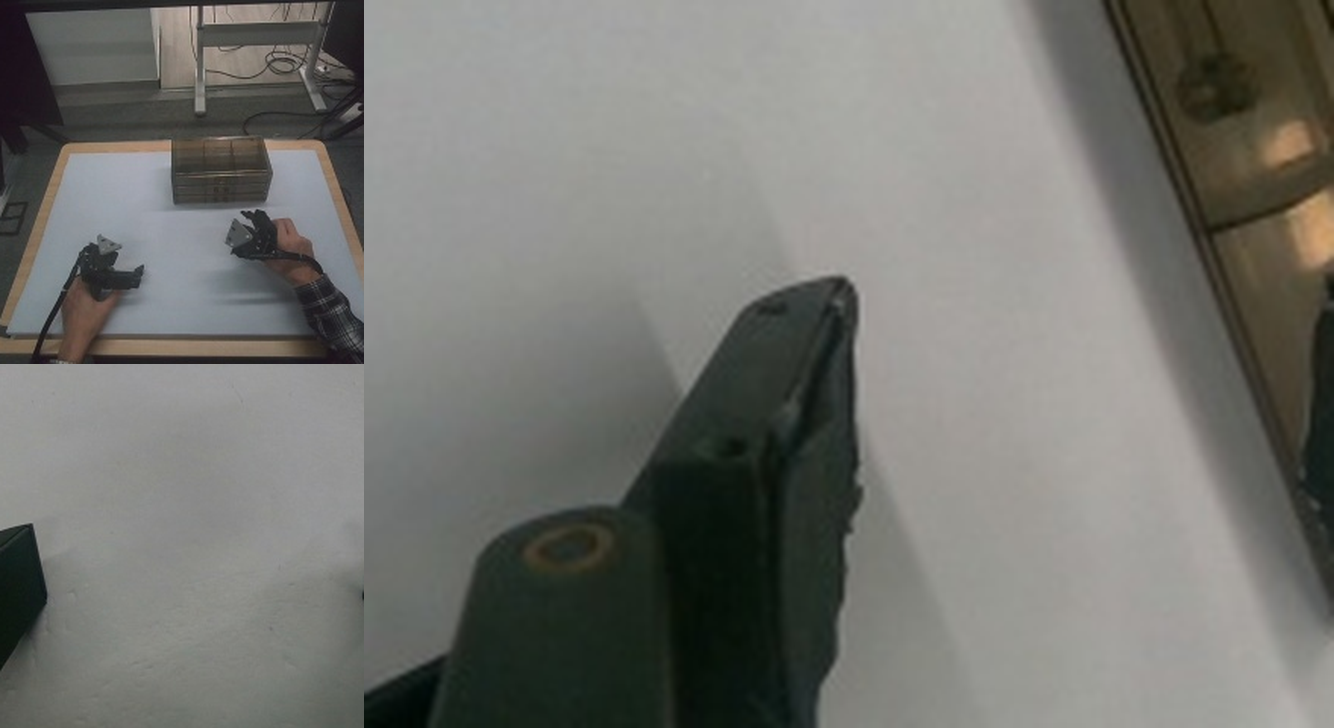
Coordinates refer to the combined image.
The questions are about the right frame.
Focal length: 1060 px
Which object has the greater depth, the spot at pixel (711, 536) or the spot at pixel (1026, 691)? The spot at pixel (1026, 691)
Please tell me the depth of the spot at pixel (774, 448) as seen from the camera. No need to be exact. 7cm
I'd like the distance from the camera to the spot at pixel (396, 196). No need to be exact. 11cm
What's the camera depth reading for the spot at pixel (541, 137)? No need to be exact. 12cm
